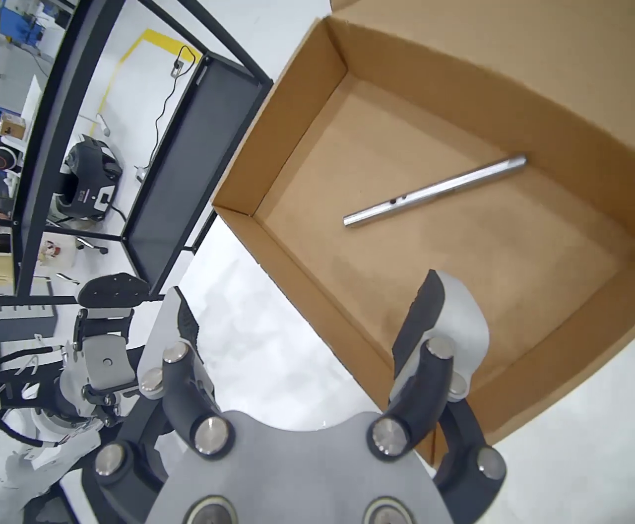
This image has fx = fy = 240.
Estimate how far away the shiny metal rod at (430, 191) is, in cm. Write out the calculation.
Real size ≈ 15.8 cm
Edge pixels: (343, 222), (526, 159)
Size in pixels = √((526 - 343)² + (222 - 159)²) = 194 px
Depth = focal length · real size / size in pixels = 240 · 15.8 / 194 = 19.5 cm
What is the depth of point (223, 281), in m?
0.351
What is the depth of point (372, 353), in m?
0.229
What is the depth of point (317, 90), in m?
0.248
